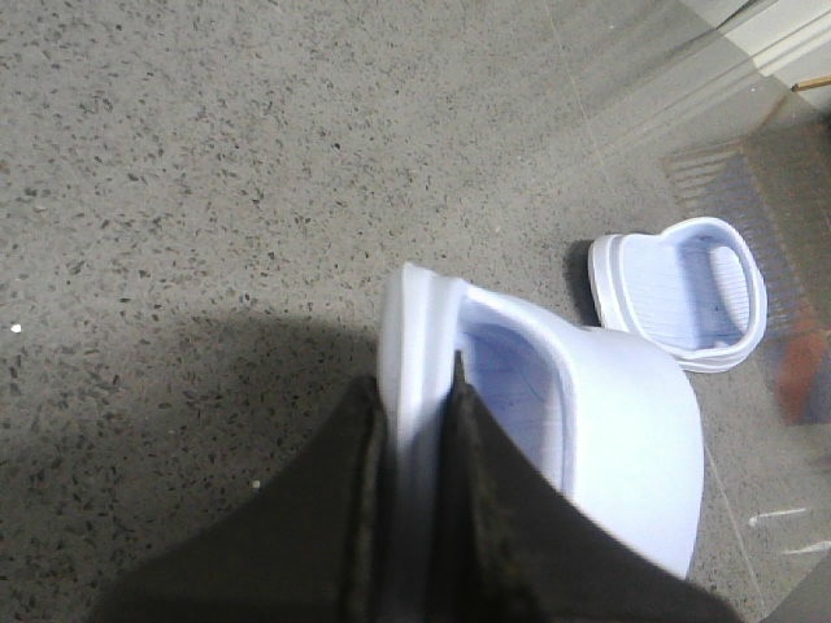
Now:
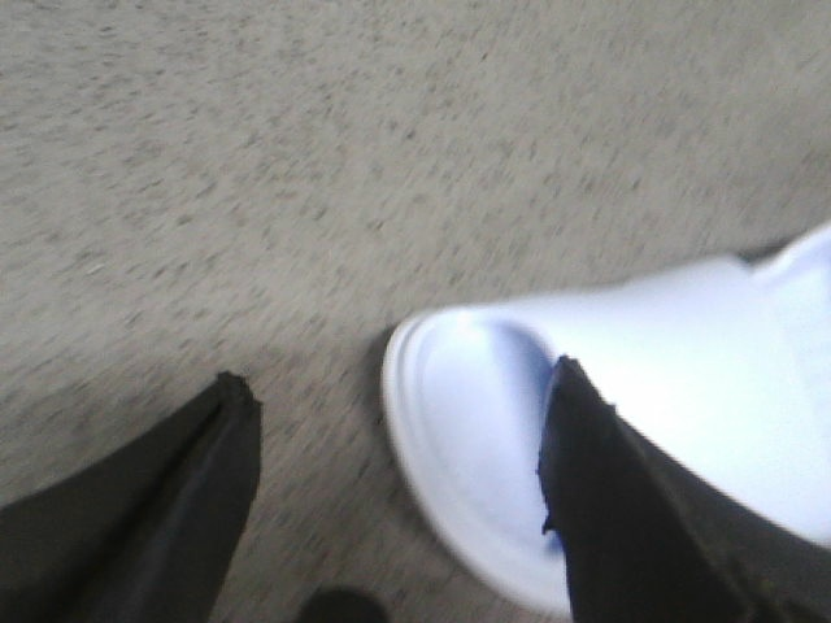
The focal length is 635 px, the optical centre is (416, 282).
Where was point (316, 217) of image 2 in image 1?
[253, 202]
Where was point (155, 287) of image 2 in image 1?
[101, 238]
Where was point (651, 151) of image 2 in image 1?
[508, 205]
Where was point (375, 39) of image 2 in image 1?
[308, 54]
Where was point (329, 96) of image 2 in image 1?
[268, 94]
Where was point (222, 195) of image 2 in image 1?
[169, 162]
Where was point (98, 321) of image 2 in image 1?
[42, 261]
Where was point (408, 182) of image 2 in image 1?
[331, 188]
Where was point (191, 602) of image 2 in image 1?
on the gripper
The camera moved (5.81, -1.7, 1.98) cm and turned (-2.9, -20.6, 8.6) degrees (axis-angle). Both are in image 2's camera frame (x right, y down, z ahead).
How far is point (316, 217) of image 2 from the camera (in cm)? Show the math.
Match in image 1: (253, 202)
Lens distortion: small
Corrected for the turn = (253, 202) rotated by (2.9, 20.6, -8.6) degrees = (472, 179)
Parallax in x = 472 - 316 = 156 px
Pixels from centre = 472 - 416 = 56 px
Depth = (focal length * move right - pixels from centre * move ahead) / parallax = (635 * 5.81 - 56 * 1.98) / 156 = (3689.35 - 110.88) / 156 = 3578.47 / 156 = 22.9 cm
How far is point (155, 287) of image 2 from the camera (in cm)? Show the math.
Match in image 1: (101, 238)
Lens distortion: small
Corrected for the turn = (101, 238) rotated by (2.9, 20.6, -8.6) degrees = (346, 238)
Parallax in x = 346 - 155 = 191 px
Pixels from centre = 346 - 416 = -70 px
Depth = (focal length * move right - pixels from centre * move ahead) / parallax = (635 * 5.81 - (-70) * 1.98) / 191 = (3689.35 - (-138.6)) / 191 = 3827.95 / 191 = 20.0 cm
